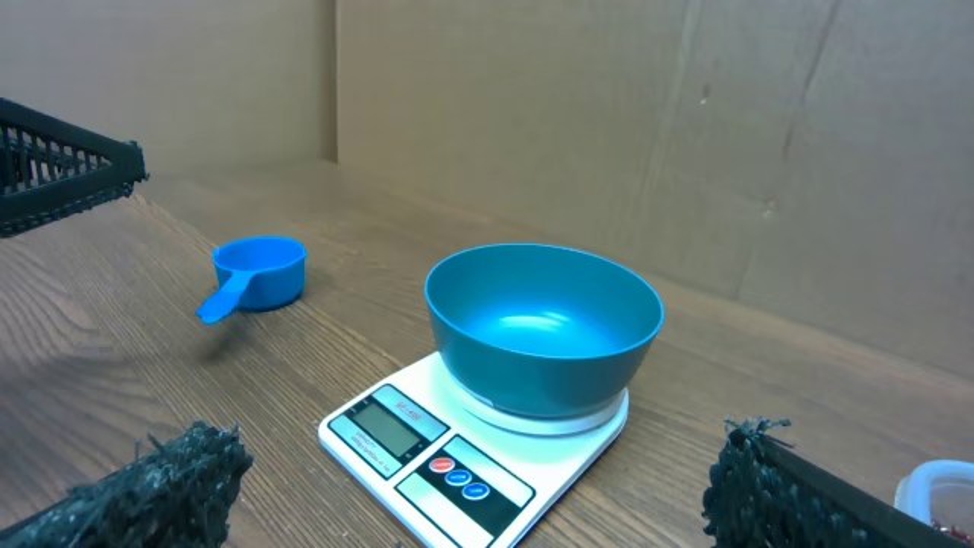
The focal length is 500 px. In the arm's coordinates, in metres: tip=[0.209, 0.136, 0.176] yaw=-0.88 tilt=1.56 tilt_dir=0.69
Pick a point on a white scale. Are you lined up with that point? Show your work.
White scale: at (467, 466)
Spot straight below the gripper: below the image
Gap right in the image ≈ 0.005 m
Gap up in the image ≈ 0.154 m
Image right, in the arm's axes = (cos(yaw), sin(yaw)) = (cos(-0.88), sin(-0.88)) = (0.637, -0.771)
Image up, in the arm's axes = (-sin(yaw), cos(yaw)) = (0.771, 0.637)
Move = gap right × image right + gap up × image up = 0.005 × (0.637, -0.771) + 0.154 × (0.771, 0.637) = (0.122, 0.094) m
New position = tip + move = (0.209, 0.136) + (0.122, 0.094) = (0.331, 0.230) m
Distance to move = √(0.122² + 0.094²) = 0.154 m
Lined up (within 0.02 m)? 0.154 ≥ 0.02, so no
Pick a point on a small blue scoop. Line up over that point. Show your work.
Small blue scoop: at (271, 280)
Spot straight below the gripper: below the image
Gap right in the image ≈ -0.193 m
Gap up in the image ≈ 0.355 m
Image right, in the arm's axes = (cos(yaw), sin(yaw)) = (cos(-0.88), sin(-0.88)) = (0.637, -0.771)
Image up, in the arm's axes = (-sin(yaw), cos(yaw)) = (0.771, 0.637)
Move = gap right × image right + gap up × image up = -0.193 × (0.637, -0.771) + 0.355 × (0.771, 0.637) = (0.151, 0.375) m
New position = tip + move = (0.209, 0.136) + (0.151, 0.375) = (0.360, 0.511) m
Distance to move = √(0.151² + 0.375²) = 0.404 m
Lined up before the move (within 0.02 m)? 0.404 ≥ 0.02, so no
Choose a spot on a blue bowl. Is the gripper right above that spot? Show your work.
Blue bowl: at (545, 314)
Spot straight below the gripper: below the image
Gap right in the image ≈ 0.065 m
Gap up in the image ≈ 0.297 m
Image right, in the arm's axes = (cos(yaw), sin(yaw)) = (cos(-0.88), sin(-0.88)) = (0.637, -0.771)
Image up, in the arm's axes = (-sin(yaw), cos(yaw)) = (0.771, 0.637)
Move = gap right × image right + gap up × image up = 0.065 × (0.637, -0.771) + 0.297 × (0.771, 0.637) = (0.270, 0.139) m
New position = tip + move = (0.209, 0.136) + (0.270, 0.139) = (0.479, 0.275) m
Distance to move = √(0.270² + 0.139²) = 0.304 m
Lined up (within 0.02 m)? 0.304 ≥ 0.02, so no
